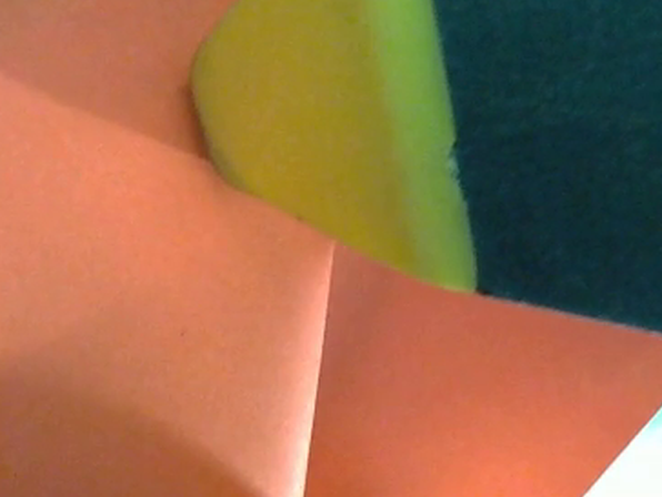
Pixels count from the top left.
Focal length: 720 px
- Tell me how far it is between the paper near (86, 294) and pixel (375, 301). (Unit: cm)
- 3.9 centimetres
- Tell me how far it is between pixel (190, 28) and pixel (135, 253). (Unit: cm)
- 2.7 centimetres
- Tell me how far it is between pixel (235, 434) and pixel (550, 357). (Unit: cm)
- 5.4 centimetres
- Tell me how far it is between pixel (259, 406) and pixel (60, 415). (Unit: cm)
- 2.3 centimetres
- What's the depth to pixel (259, 406) in cm?
- 9.3 centimetres
- what is distance of the paper near (86, 294) to the camera
(Unit: cm)
- 8.2 centimetres
- Depth comparison between pixel (60, 415) and pixel (375, 301): which is farther?
- pixel (375, 301)
